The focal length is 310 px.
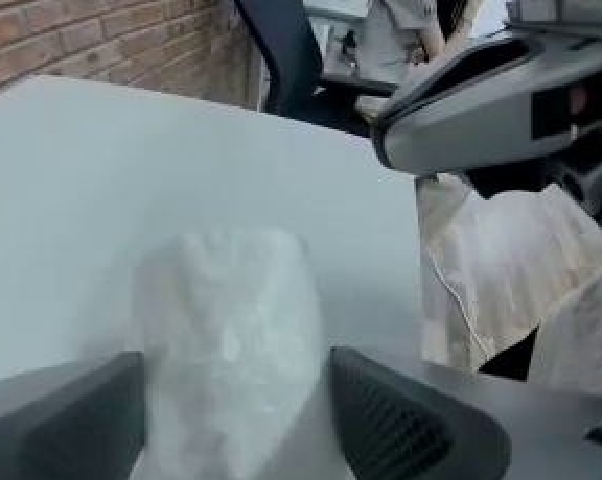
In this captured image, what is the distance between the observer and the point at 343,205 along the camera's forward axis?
291mm

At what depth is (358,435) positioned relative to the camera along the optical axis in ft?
0.283

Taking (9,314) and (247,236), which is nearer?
(247,236)

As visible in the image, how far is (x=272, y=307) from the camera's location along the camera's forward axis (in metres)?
0.104

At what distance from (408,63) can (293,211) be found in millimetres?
958

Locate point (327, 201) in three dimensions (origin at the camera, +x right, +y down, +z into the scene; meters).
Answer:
(0.024, -0.035, 0.291)

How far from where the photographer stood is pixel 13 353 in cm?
13.9

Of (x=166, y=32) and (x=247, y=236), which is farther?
(x=166, y=32)

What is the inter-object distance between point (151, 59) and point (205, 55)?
347mm

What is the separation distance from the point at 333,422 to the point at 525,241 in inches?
84.08

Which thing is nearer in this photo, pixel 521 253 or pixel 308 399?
pixel 308 399

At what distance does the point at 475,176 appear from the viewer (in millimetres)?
170

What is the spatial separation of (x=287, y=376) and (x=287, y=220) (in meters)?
0.179

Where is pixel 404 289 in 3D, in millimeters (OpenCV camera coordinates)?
(79, 38, 240)

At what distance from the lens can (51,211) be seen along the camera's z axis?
0.698ft

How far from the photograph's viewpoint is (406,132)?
123mm

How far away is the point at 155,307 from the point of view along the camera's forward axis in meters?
0.100

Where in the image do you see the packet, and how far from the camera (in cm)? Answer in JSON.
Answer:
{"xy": [224, 301], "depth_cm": 10.1}
